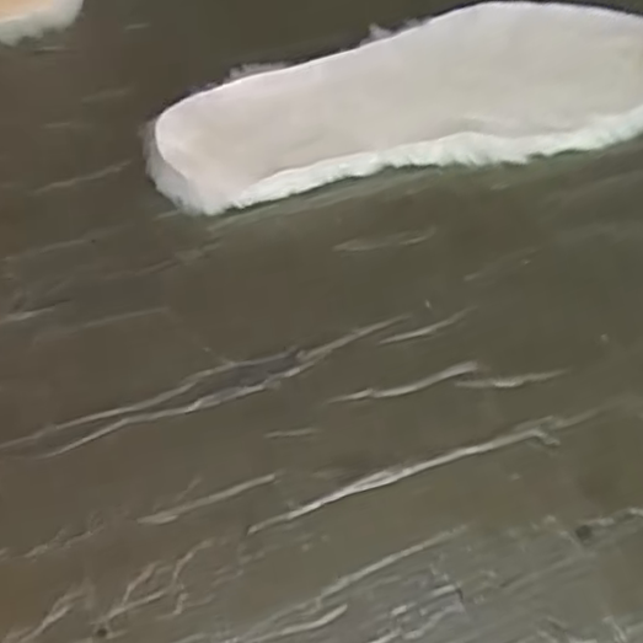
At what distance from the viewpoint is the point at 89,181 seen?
40.2 centimetres

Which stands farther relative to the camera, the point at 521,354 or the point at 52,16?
the point at 52,16

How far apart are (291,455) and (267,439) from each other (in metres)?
0.012

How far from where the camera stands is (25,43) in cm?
43.5

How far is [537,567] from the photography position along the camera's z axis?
0.327 m

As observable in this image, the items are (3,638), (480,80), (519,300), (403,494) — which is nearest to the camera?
(3,638)

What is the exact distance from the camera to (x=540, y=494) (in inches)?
13.45

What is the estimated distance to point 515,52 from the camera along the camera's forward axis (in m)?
0.440

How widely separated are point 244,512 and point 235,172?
0.159m

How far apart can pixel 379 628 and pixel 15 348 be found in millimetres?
192

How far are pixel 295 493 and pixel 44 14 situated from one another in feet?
0.952

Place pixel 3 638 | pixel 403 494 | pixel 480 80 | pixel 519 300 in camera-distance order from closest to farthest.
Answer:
pixel 3 638
pixel 403 494
pixel 519 300
pixel 480 80

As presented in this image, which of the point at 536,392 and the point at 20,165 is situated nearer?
the point at 536,392

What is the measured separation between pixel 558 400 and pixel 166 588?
18.2 centimetres

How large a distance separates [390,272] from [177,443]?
0.417ft

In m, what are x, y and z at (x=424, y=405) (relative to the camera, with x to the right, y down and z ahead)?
(0.044, 0.036, 0.357)

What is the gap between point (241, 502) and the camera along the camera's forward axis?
32.9 centimetres

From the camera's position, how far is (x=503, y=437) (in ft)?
1.157

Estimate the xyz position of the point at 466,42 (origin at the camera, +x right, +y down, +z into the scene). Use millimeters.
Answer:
(77, -149, 440)

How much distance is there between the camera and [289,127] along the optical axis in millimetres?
403

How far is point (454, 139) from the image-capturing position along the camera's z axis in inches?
16.10

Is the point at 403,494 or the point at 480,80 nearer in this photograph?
the point at 403,494

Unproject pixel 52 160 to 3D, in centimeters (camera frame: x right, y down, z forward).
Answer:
(-13.4, -8.0, 40.3)
